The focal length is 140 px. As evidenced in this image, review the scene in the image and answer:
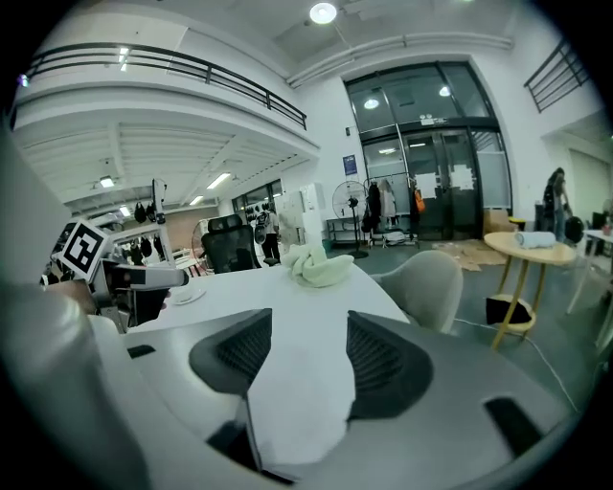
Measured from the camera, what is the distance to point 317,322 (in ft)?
0.955

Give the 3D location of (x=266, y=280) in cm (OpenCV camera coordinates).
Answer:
(-16.1, 15.1, 54.4)

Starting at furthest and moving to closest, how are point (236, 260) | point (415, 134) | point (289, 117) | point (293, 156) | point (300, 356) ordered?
point (293, 156) > point (289, 117) > point (415, 134) > point (236, 260) > point (300, 356)

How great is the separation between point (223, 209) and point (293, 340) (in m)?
5.796

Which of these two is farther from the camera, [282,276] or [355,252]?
[355,252]

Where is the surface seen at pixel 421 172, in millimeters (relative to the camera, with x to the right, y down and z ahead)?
(2380, -1456, 2385)

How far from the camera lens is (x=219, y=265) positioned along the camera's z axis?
1.216 meters

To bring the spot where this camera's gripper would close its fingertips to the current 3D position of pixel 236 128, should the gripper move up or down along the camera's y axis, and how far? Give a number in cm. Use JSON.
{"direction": "up", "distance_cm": 162.9}

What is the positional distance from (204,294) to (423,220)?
143.05 inches

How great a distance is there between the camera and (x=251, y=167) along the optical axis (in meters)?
3.792

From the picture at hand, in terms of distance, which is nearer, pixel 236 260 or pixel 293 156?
pixel 236 260

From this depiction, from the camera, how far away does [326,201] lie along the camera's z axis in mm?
3472

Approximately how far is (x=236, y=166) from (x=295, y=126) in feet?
6.242

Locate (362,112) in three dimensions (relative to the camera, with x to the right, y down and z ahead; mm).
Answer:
(1304, -3108, 2638)

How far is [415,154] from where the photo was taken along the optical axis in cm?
235.7

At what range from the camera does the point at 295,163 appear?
361.3cm

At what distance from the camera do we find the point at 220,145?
2235 mm

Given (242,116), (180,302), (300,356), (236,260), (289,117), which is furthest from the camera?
(289,117)

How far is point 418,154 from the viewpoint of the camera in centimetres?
232.3

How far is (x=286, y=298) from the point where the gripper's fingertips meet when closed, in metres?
0.324

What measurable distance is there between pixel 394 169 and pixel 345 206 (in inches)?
53.64

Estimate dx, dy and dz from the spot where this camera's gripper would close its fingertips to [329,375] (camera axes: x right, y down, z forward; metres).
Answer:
(0.040, 0.146, 0.062)

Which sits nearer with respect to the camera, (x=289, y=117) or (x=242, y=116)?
(x=242, y=116)

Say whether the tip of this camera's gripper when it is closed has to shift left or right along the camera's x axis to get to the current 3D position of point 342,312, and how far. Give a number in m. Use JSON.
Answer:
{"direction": "right", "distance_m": 0.086}

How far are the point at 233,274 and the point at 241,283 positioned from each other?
0.161 metres

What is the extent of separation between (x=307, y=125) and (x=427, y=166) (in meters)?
3.027

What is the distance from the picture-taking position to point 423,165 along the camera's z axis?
2.322 metres
